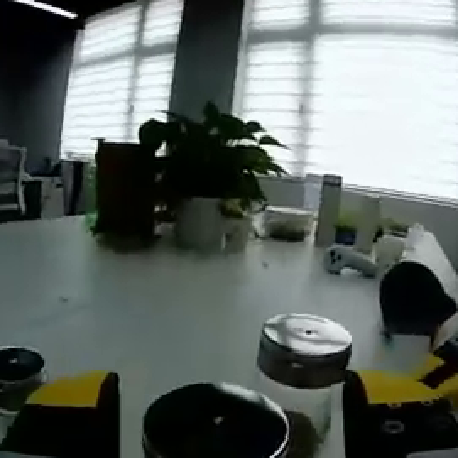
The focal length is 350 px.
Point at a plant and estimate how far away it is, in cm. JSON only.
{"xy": [213, 158], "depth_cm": 87.0}
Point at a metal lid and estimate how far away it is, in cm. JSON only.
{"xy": [303, 352], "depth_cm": 17.7}
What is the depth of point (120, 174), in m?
0.93
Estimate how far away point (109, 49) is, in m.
3.50
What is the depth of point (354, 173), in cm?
231.7
